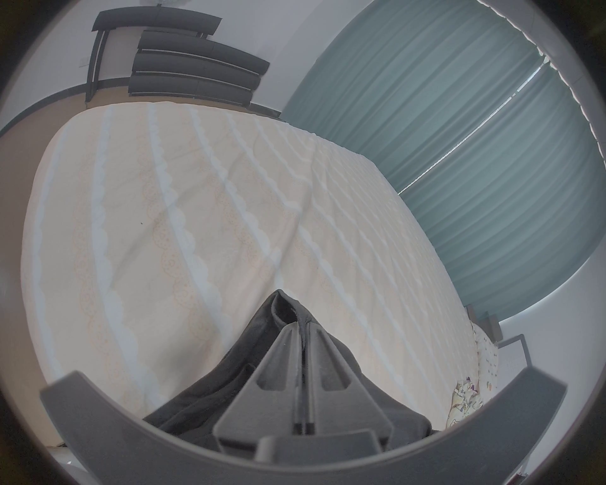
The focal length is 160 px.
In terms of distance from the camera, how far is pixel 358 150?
1.428m

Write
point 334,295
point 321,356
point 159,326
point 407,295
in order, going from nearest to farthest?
point 321,356, point 159,326, point 334,295, point 407,295

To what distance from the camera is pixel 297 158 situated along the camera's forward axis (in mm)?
364

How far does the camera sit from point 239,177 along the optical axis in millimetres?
219

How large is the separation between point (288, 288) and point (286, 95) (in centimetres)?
233.6

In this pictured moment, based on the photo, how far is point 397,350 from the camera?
8.83 inches

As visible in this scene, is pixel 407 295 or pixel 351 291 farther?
pixel 407 295

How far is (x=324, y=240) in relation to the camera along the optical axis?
254mm

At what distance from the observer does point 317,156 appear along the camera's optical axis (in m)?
0.440

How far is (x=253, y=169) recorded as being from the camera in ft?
0.814

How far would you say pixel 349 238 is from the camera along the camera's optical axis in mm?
298

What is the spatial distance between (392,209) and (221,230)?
0.688m

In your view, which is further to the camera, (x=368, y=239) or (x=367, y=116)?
(x=367, y=116)

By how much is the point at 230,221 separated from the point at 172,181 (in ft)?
0.284

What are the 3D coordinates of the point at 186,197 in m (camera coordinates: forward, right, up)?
(0.155, -0.128, 0.050)

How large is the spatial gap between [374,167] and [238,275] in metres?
1.122

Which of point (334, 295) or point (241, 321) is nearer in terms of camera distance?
point (241, 321)

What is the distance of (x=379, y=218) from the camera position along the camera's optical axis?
467 millimetres

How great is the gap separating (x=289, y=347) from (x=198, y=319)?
8.7cm

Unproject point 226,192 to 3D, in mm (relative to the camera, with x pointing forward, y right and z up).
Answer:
(192, -96, 63)

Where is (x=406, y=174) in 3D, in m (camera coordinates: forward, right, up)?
(1.214, 0.903, 0.591)

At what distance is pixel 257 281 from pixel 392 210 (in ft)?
2.175

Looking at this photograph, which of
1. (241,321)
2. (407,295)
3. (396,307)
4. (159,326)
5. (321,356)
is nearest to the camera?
(321,356)
